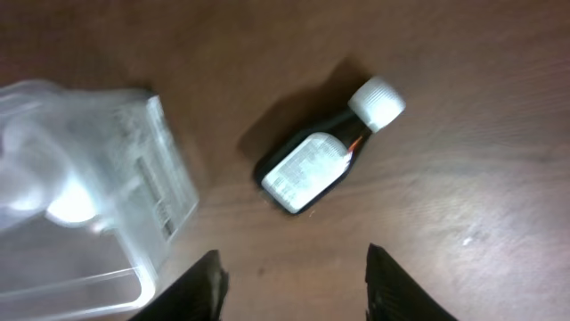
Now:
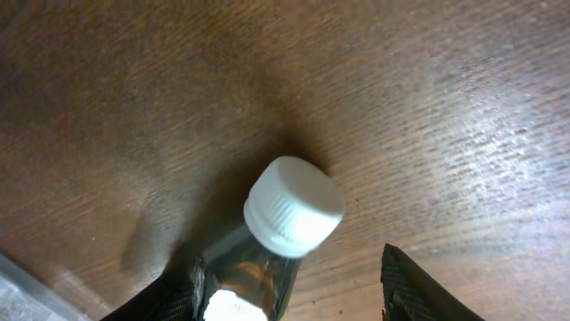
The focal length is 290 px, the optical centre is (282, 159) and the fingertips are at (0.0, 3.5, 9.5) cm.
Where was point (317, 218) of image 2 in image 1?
[391, 104]
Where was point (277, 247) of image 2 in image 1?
[366, 119]
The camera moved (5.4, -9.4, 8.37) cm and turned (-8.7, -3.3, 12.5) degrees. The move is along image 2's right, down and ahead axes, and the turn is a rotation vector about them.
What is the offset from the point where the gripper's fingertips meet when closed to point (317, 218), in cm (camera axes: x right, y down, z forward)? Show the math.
Match in image 1: (391, 104)
Lens distortion: small
Corrected for the turn = (391, 104) rotated by (8.7, 3.3, -12.5) degrees = (396, 29)
Shift in y = 29 − 218 = -189 px
Pixels from centre = 29 − 159 = -130 px
Depth = (focal length × move down − pixels from centre × move ahead) ÷ shift = (290 × (-9.4) − (-130) × 8.37) ÷ (-189) = (-2726 − (-1088.1)) ÷ (-189) = -1637.9 ÷ (-189) = 8.7 cm
Right of the camera = (x − centre x) × depth ÷ focal length = (317 − 282) × 8.7 ÷ 290 = 1.1 cm
Down from the camera = (y − centre y) × depth ÷ focal length = (218 − 159) × 8.7 ÷ 290 = 1.8 cm
From the fingertips = (right, down, depth) − fingertips = (1.1, 1.8, 8.7) − (0.0, 3.5, 9.5) = (1.1, -1.7, -0.8) cm
Between the fingers? no
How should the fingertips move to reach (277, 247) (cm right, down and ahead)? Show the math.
Match in image 1: (366, 119)
Lens distortion: small
Corrected for the turn = (366, 119) rotated by (8.7, 3.3, -12.5) degrees = (372, 52)
Shift in y = 52 − 247 = -195 px
Pixels from centre = 52 − 159 = -107 px
Depth = (focal length × move down − pixels from centre × move ahead) ÷ shift = (290 × (-9.4) − (-107) × 8.37) ÷ (-195) = (-2726 − (-895.59)) ÷ (-195) = -1830.41 ÷ (-195) = 9.4 cm
Right of the camera = (x − centre x) × depth ÷ focal length = (277 − 282) × 9.4 ÷ 290 = -0.2 cm
Down from the camera = (y − centre y) × depth ÷ focal length = (247 − 159) × 9.4 ÷ 290 = 2.9 cm
From the fingertips = (right, down, depth) − fingertips = (-0.2, 2.9, 9.4) − (0.0, 3.5, 9.5) = (-0.2, -0.6, -0.1) cm
Between the fingers? yes
